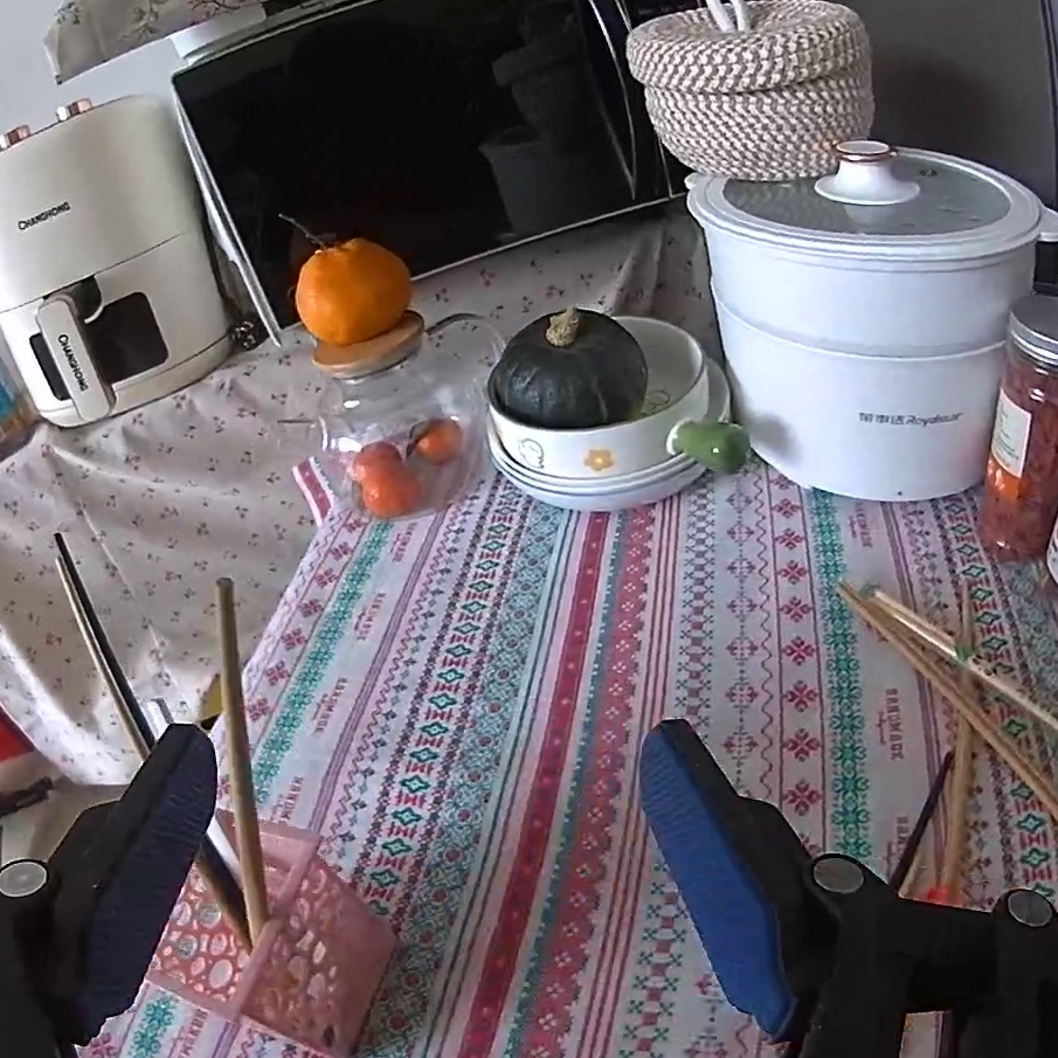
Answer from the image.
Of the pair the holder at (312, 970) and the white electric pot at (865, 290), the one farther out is the white electric pot.
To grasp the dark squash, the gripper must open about 10 cm.
